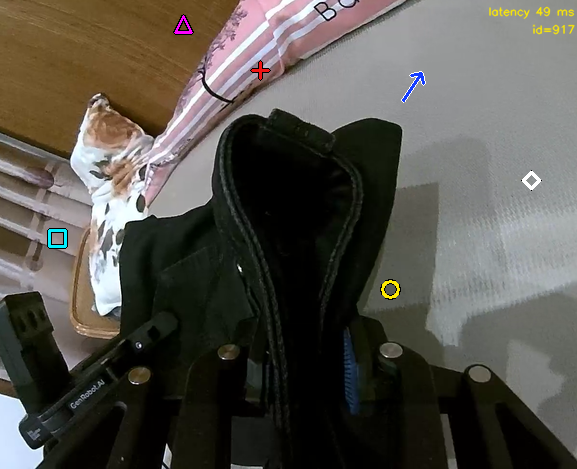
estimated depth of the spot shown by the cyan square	0.879 m
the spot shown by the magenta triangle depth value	0.433 m
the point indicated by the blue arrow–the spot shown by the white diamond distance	0.122 m
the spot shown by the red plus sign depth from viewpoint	0.325 m
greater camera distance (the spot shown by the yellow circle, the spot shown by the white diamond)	the spot shown by the yellow circle
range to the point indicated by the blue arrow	0.189 m
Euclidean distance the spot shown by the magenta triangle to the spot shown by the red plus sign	0.274 m
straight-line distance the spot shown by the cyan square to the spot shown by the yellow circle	1.174 m
